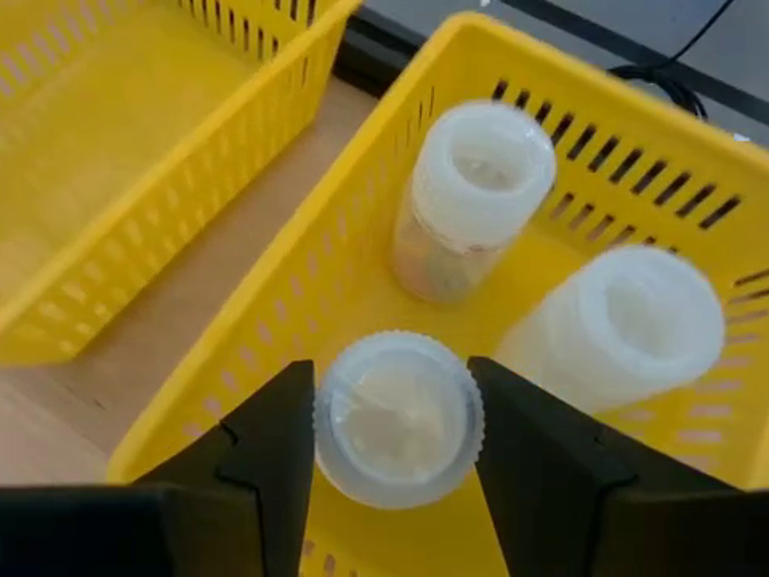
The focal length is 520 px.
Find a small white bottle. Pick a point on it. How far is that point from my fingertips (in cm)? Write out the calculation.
Where the fingertips would meet: at (389, 382), depth ~ 10.9 cm
Small white bottle: at (396, 399), depth ~ 8.5 cm
Ahead = object depth - fingertip depth = 8.5 - 10.9 = -2.4 cm
Right of the fingertips ~ -0.1 cm
Down from the fingertips ~ -0.1 cm
Total distance = sqrt(ahead**2 + right**2 + down**2) = sqrt((-2.4)**2 + (-0.1)**2 + (-0.1)**2) = 2.4 cm
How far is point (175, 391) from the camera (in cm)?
10.4
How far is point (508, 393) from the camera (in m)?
0.085
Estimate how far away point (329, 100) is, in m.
0.200
